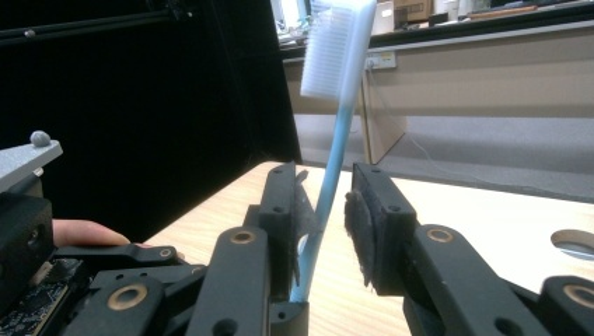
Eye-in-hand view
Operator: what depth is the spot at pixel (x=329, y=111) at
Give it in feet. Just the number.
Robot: 5.8
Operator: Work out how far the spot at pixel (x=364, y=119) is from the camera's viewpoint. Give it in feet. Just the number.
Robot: 5.4
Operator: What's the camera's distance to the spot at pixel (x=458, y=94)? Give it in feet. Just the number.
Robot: 4.4
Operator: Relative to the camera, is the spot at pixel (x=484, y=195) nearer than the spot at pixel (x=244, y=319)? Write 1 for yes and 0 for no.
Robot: 0
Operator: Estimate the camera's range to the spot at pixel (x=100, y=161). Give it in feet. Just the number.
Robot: 3.6
